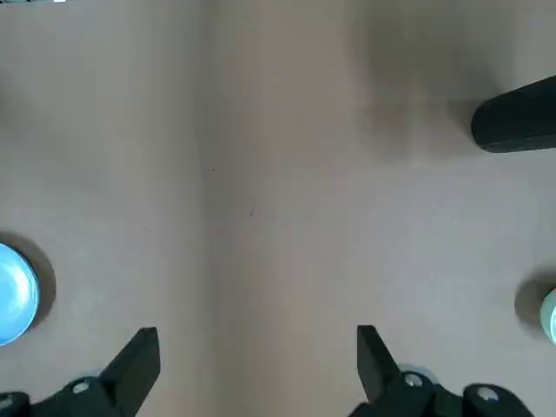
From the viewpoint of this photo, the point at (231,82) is 23 inches away.
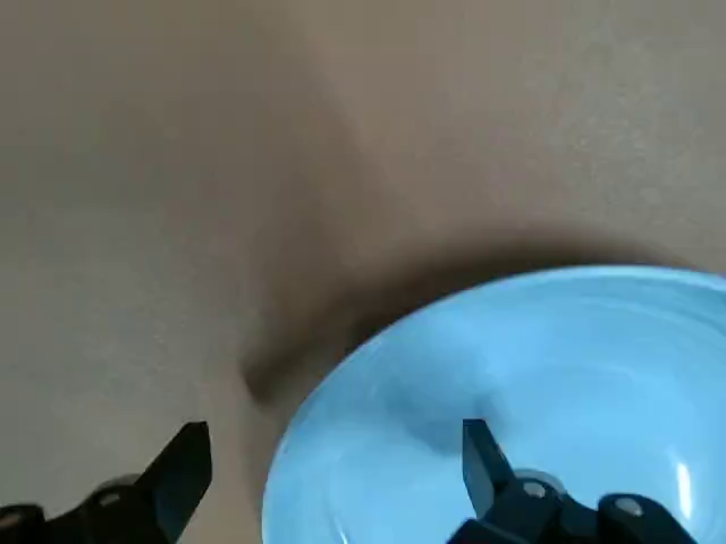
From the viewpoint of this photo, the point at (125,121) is 5 inches away.
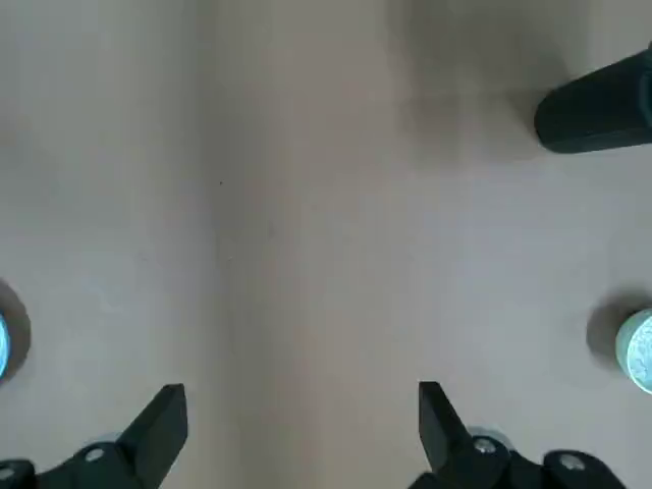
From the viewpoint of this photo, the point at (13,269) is 23 inches away.
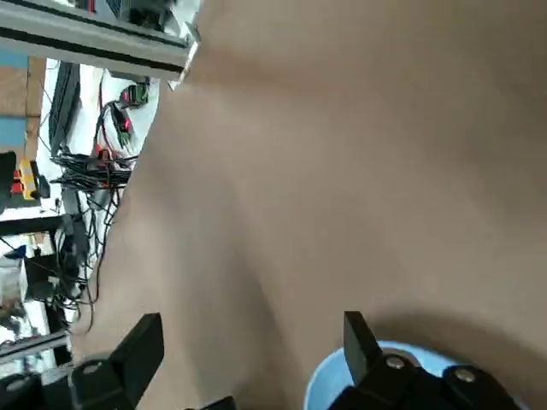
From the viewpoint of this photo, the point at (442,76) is 8 inches away.
